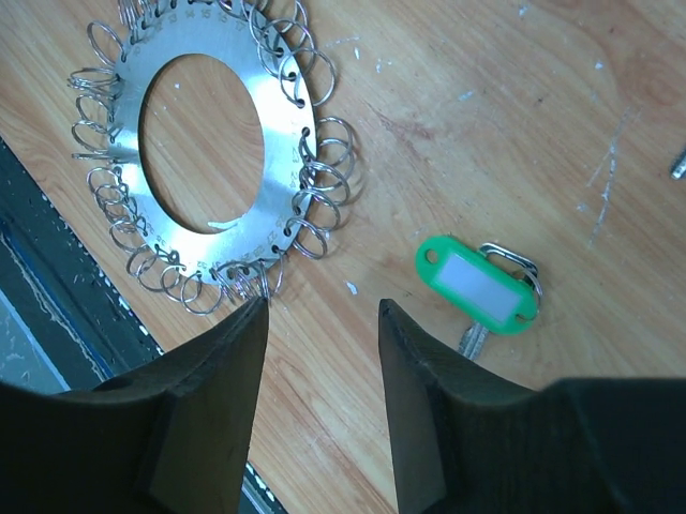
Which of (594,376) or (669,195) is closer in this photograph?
(669,195)

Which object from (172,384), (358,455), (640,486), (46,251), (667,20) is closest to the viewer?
(640,486)

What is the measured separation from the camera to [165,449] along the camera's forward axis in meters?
0.062

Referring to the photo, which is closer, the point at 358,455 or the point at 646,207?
the point at 646,207

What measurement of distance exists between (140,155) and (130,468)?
0.208m

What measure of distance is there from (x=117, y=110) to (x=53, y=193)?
0.325 ft

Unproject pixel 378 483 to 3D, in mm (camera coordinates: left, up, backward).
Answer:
(-19, -114, -206)

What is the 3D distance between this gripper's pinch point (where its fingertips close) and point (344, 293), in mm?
41

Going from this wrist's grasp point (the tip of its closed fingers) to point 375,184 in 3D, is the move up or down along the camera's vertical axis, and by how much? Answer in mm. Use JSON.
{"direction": "up", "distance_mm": 48}

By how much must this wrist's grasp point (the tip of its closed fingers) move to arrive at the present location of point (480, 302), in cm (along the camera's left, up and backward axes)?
(-5.8, 0.2, -0.4)

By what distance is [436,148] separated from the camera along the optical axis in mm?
155

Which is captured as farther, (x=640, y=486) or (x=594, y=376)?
(x=594, y=376)

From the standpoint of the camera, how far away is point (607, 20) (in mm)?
123

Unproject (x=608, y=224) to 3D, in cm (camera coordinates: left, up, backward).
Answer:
(-8.8, 1.0, -13.5)

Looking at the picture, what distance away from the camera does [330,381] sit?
0.205 m

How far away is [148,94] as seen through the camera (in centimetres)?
21.7

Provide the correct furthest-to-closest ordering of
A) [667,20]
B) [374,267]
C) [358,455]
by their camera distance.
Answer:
[358,455] > [374,267] > [667,20]

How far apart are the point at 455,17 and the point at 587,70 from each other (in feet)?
0.153

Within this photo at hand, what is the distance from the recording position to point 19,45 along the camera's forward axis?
26.1cm

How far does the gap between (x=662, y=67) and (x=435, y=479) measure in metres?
0.131

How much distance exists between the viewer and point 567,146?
0.444 feet

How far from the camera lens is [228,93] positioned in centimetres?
19.4

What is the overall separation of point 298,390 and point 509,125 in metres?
0.158

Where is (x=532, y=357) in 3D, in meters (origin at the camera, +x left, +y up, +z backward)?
(-0.073, -0.039, -0.156)

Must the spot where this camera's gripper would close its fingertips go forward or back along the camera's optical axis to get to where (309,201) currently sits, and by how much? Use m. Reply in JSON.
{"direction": "forward", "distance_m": 0.032}

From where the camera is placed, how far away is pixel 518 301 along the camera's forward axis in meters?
0.147
